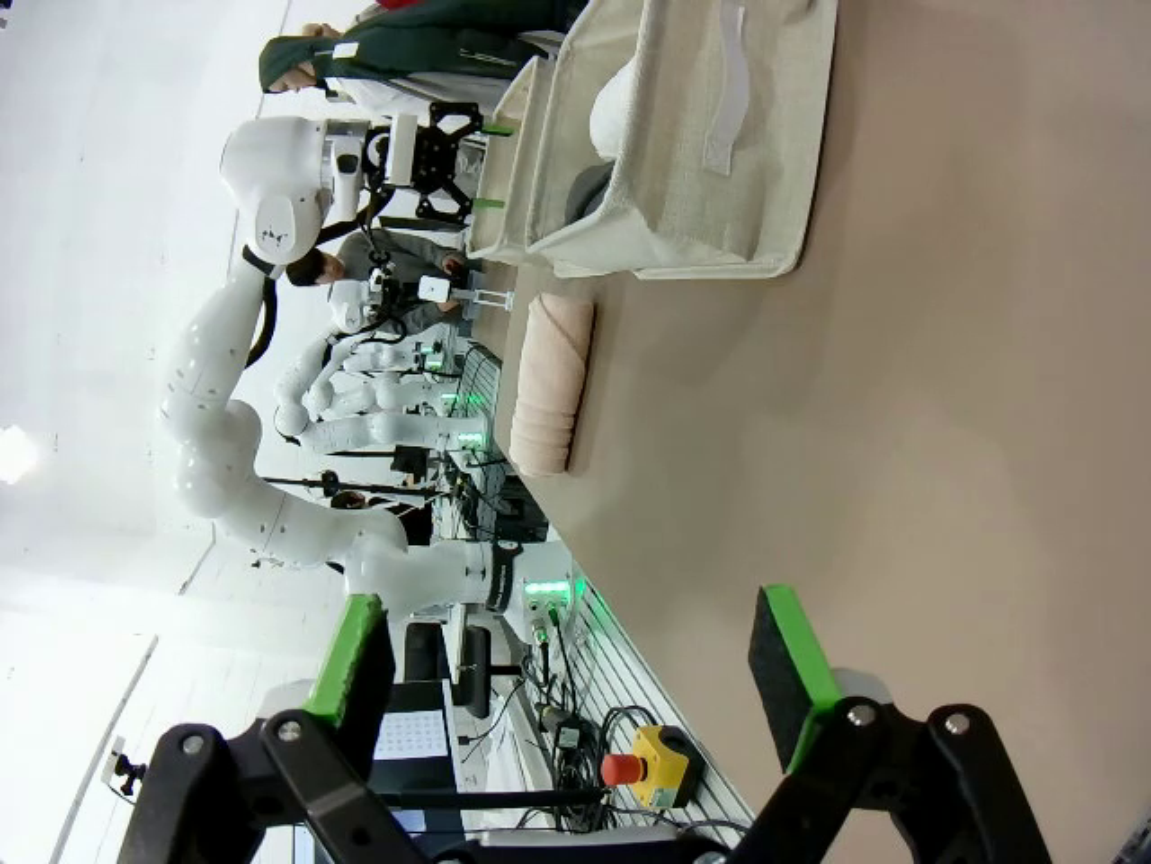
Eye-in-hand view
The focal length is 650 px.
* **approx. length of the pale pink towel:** 0.211 m
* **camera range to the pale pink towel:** 0.739 m
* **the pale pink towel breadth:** 0.075 m
